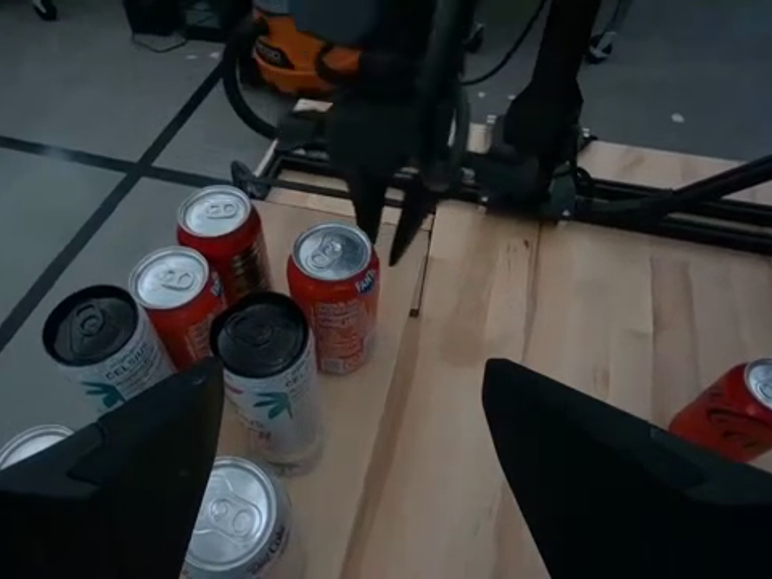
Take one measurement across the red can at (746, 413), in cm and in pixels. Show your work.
Actual span: about 7.3 cm
Opposite edges: (724, 374), (767, 450)
Span in pixels = sqrt((767 - 724)^2 + (450 - 374)^2) = 87 px
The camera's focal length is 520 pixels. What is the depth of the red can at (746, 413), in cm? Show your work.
Depth = focal length * actual span / span in pixels = 520 * 7.3 / 87 = 43.6 cm
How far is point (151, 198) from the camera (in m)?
2.064
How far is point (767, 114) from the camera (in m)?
2.098
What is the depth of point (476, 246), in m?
0.698
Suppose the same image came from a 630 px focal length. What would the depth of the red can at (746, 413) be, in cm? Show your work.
Depth = focal length * actual span / span in pixels = 630 * 7.3 / 87 = 52.9 cm
